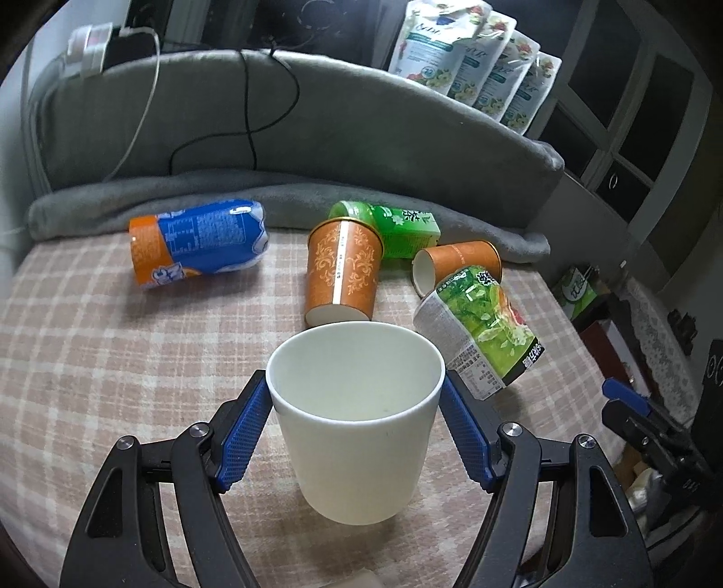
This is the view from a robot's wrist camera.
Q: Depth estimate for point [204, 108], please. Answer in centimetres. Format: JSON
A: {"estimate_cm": 21.2}
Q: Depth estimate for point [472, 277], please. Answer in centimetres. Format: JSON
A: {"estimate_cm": 20.5}
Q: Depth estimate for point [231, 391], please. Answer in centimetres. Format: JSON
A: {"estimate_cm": 17.8}
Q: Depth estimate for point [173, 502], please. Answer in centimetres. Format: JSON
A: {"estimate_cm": 11.1}
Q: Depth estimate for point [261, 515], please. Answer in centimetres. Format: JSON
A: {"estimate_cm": 12.7}
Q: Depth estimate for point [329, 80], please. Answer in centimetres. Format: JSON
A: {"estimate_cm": 22.6}
